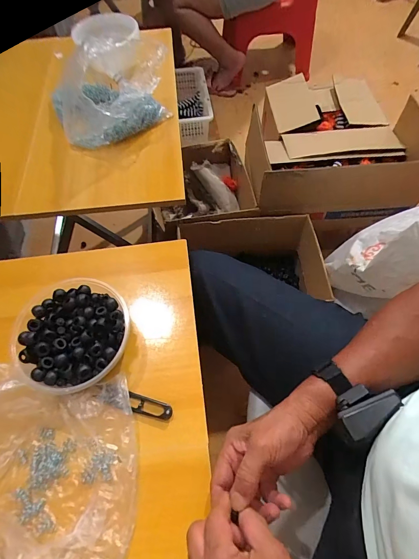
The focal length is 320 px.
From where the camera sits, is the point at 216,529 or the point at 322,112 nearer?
the point at 216,529

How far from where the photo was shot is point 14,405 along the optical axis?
15.09 inches

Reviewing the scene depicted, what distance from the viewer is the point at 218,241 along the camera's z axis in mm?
930

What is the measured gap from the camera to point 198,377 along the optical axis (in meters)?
0.413

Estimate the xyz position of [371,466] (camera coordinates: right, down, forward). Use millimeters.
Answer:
(151, 175, 297)

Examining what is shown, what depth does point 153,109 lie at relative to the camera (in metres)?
0.632

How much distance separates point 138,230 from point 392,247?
824 mm

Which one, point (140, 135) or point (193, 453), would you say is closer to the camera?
point (193, 453)

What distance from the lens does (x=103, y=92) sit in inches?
26.42

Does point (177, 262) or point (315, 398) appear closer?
point (315, 398)

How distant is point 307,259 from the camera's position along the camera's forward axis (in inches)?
38.15

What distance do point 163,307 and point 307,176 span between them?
0.544 metres

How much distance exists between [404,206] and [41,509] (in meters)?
1.033

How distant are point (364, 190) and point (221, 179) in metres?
0.417

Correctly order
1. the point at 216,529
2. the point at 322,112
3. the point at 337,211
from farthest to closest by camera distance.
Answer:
1. the point at 322,112
2. the point at 337,211
3. the point at 216,529

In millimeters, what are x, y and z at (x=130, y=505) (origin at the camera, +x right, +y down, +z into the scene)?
(-87, 249, 349)

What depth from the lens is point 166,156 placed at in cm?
60.0

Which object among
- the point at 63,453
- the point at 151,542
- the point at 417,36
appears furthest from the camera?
the point at 417,36

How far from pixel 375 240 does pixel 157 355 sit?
49.5cm

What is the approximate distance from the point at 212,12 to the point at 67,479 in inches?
58.78

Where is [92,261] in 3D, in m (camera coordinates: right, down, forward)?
(-0.181, -0.028, 0.492)

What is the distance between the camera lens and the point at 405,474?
249 mm

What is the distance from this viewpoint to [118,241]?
2.949ft
